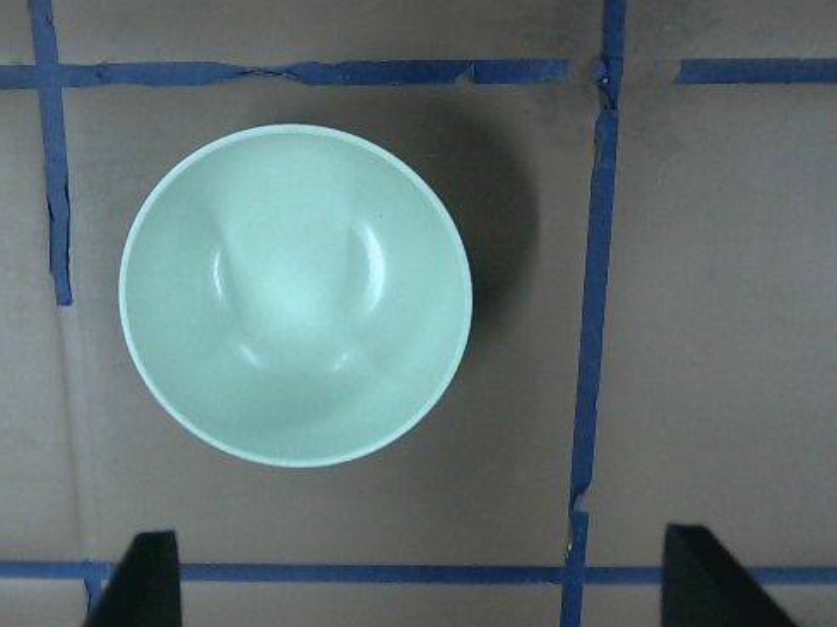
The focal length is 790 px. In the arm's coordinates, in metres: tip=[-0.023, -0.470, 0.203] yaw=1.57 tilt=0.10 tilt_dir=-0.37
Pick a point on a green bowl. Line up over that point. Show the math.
Green bowl: at (295, 281)
Where the gripper would land: (403, 316)
Offset right in the image ~ -0.048 m
Offset up in the image ~ 0.012 m
Image right, in the arm's axes = (cos(yaw), sin(yaw)) = (cos(1.57), sin(1.57)) = (0.001, 1.000)
Image up, in the arm's axes = (-sin(yaw), cos(yaw)) = (-1.000, 0.001)
Move = offset right * image right + offset up * image up = -0.048 * (0.001, 1.000) + 0.012 * (-1.000, 0.001) = (-0.012, -0.048) m
New position = tip + move = (-0.023, -0.470) + (-0.012, -0.048) = (-0.035, -0.518) m
Distance to move = sqrt((-0.012)**2 + (-0.048)**2) = 0.049 m
Lined up to begin with (within 0.02 m)? 0.049 >= 0.02, so no
